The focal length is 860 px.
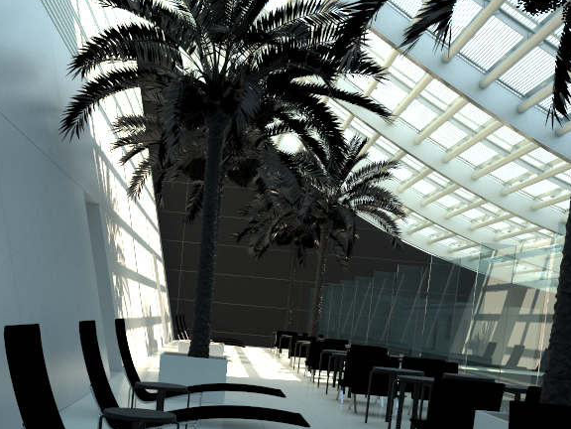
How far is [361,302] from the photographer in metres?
24.1

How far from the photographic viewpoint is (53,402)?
5.38m

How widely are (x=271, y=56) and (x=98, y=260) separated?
6063mm

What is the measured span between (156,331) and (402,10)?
12.3 metres

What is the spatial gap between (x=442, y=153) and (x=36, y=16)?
1530cm

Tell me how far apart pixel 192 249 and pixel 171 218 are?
160 cm

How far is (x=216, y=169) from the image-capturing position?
13.4 m

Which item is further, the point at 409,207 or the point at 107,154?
the point at 409,207

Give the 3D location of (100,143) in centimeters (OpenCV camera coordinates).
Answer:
(-395, -150, 1899)

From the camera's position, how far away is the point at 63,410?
32.6ft

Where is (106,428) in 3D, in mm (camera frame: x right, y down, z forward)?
(-1880, 2208, 8816)

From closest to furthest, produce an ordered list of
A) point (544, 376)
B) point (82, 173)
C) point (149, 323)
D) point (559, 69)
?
1. point (544, 376)
2. point (559, 69)
3. point (82, 173)
4. point (149, 323)

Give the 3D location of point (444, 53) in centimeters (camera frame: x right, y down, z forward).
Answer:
(330, -326, 1992)

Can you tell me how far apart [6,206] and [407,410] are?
7949mm

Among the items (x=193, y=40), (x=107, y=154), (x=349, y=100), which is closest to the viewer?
(x=193, y=40)

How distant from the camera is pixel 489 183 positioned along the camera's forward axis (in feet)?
85.2

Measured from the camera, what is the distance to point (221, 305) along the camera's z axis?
37611 millimetres

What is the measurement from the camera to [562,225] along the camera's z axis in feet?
33.2

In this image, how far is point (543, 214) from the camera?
26.0 m

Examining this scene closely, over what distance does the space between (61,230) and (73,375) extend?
2.13 metres

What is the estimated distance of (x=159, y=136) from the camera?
721 inches

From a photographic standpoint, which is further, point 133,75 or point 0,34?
point 133,75

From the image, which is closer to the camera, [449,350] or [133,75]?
[133,75]
